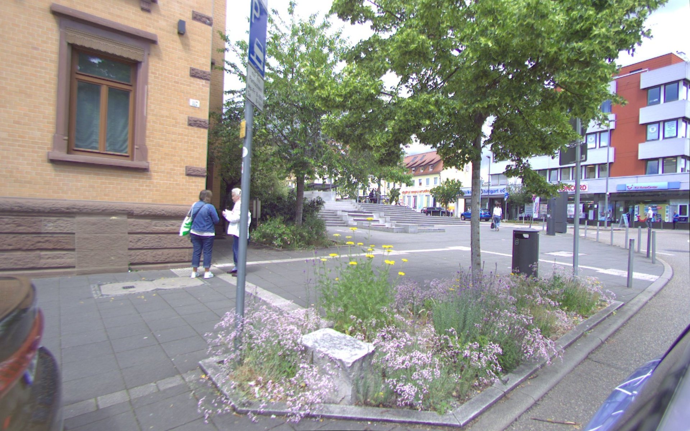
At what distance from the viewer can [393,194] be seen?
6212cm

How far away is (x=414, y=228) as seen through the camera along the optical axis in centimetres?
1827

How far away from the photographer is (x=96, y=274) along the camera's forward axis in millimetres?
6654

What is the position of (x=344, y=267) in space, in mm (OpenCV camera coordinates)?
(88, 1203, 8023)

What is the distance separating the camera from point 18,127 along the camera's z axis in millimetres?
6239

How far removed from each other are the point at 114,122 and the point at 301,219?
6.09 meters

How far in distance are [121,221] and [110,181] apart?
2.62ft

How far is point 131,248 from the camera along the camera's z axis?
7237 millimetres

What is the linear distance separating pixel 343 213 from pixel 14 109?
17.5m

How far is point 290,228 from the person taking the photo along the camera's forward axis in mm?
10604

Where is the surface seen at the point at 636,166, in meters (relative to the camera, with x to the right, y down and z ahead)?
(31.60, -4.66, 37.99)

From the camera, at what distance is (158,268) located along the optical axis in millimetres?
7524

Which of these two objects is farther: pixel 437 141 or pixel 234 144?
pixel 234 144

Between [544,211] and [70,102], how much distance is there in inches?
1877

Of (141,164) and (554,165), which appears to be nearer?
(141,164)

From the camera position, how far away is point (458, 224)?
87.1 feet

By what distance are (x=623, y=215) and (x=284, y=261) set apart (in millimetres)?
44108

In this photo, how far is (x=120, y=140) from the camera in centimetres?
750

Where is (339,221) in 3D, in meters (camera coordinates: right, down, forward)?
(-0.06, 0.56, 21.75)

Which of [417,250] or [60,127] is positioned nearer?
[60,127]

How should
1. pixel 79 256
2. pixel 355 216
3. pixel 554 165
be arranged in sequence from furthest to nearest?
pixel 554 165 > pixel 355 216 > pixel 79 256

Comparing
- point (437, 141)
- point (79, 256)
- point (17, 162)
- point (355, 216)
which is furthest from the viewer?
point (355, 216)

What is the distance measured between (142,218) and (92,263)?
4.00ft
